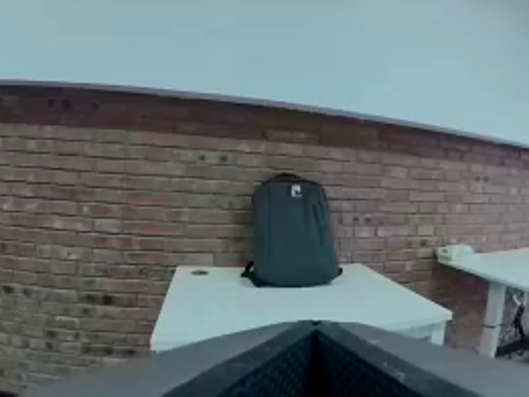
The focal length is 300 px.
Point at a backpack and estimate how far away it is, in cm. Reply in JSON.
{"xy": [294, 254], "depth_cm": 99.0}
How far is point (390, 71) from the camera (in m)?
1.263
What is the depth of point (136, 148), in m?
1.093
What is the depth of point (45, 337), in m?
0.943
